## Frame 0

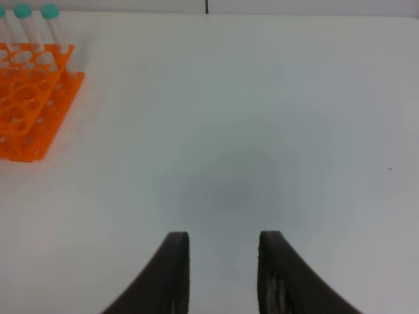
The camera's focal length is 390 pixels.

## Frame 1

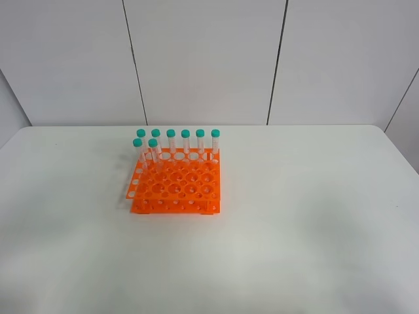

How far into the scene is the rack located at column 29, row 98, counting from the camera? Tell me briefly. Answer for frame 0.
Looks like 449 millimeters.
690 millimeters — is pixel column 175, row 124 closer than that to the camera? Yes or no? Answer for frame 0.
yes
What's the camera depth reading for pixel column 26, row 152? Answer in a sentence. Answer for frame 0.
The depth is 438 millimeters.
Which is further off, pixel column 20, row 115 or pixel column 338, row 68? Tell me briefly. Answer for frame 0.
Pixel column 338, row 68, I'd say.
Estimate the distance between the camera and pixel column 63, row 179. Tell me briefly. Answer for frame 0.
Roughly 429 millimeters.
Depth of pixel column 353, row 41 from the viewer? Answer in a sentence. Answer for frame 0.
It's 572 millimeters away.
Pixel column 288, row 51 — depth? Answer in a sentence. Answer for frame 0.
It's roughly 562 millimeters from the lens.
